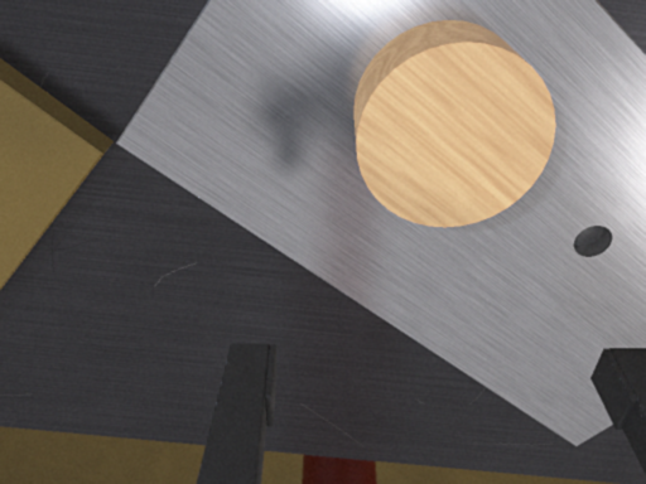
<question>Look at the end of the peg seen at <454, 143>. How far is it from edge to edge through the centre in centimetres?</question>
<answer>5.0</answer>
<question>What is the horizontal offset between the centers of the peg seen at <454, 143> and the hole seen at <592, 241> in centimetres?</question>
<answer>7.1</answer>
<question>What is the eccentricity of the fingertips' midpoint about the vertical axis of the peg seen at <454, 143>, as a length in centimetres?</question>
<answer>4.3</answer>
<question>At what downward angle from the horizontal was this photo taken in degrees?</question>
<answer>57</answer>
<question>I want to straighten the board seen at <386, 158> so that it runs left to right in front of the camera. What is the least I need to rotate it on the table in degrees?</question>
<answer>39</answer>
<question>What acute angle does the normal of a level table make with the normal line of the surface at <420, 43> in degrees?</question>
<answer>90</answer>
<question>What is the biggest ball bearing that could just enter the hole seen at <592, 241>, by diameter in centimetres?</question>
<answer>1.2</answer>
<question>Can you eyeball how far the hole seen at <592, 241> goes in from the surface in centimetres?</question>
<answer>0.7</answer>
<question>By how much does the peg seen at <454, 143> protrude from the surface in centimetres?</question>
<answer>2.4</answer>
